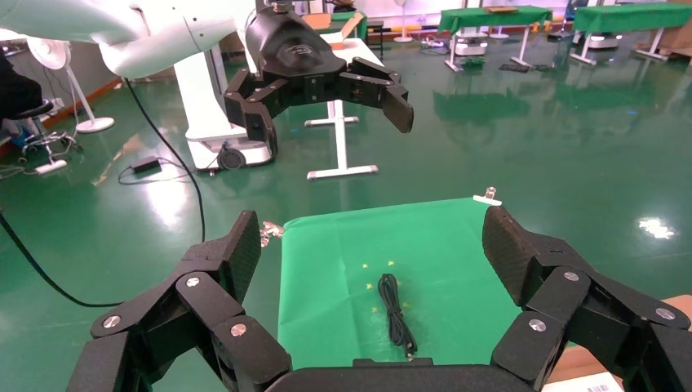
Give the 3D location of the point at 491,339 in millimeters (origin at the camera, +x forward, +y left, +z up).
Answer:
(640, -259, -252)

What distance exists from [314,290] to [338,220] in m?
0.247

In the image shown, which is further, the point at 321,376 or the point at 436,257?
the point at 436,257

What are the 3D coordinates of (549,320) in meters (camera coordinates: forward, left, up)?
(0.082, -0.046, -0.028)

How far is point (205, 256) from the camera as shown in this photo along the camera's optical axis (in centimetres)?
11.2

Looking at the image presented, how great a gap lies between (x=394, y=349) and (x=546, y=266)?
0.581m

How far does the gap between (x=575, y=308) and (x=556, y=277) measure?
0.013 m

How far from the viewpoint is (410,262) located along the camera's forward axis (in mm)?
815

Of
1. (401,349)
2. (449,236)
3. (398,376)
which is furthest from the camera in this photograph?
(449,236)

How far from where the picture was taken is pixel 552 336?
0.077 m

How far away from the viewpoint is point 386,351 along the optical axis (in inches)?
24.68

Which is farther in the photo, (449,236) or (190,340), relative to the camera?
(449,236)

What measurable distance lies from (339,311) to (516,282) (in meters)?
0.619

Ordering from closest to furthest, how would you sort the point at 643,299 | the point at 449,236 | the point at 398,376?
the point at 398,376 → the point at 643,299 → the point at 449,236

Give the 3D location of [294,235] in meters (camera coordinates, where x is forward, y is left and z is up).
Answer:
(0.907, 0.136, -0.091)

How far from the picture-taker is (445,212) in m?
0.971

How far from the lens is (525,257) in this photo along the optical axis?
114mm

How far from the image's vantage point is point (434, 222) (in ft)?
3.080

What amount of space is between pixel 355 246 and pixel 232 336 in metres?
0.794

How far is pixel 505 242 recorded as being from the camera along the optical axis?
130 mm

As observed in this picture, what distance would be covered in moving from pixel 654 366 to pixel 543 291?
2.6 centimetres

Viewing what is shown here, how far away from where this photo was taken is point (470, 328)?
659mm

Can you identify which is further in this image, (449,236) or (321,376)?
(449,236)
